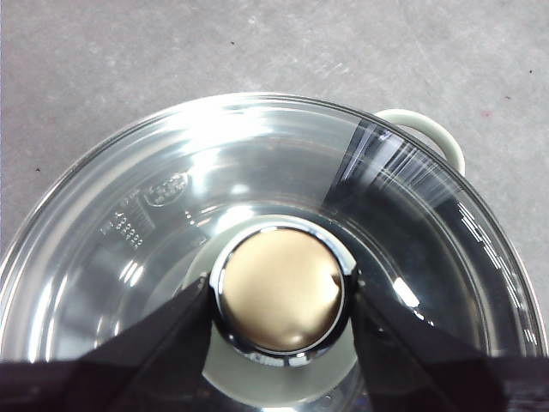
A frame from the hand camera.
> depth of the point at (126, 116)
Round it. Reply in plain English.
Seen from the camera, the point at (126, 116) lies at a depth of 37 cm.
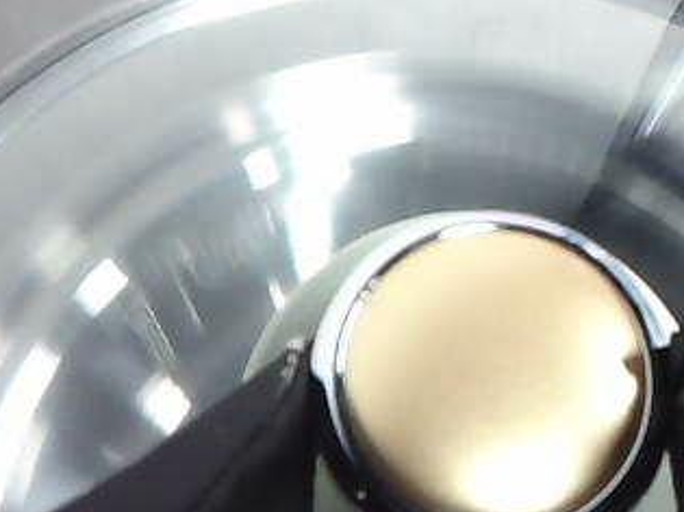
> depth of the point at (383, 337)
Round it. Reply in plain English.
Seen from the camera, the point at (383, 337) lies at a depth of 11 cm.
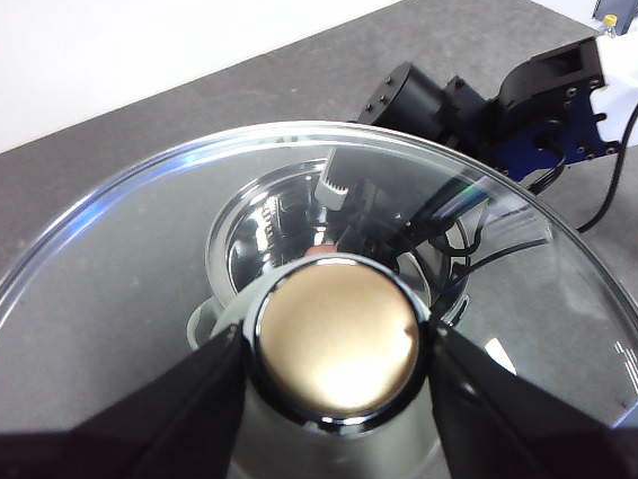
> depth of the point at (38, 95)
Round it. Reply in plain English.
Seen from the camera, the point at (38, 95) lies at a depth of 76 cm.
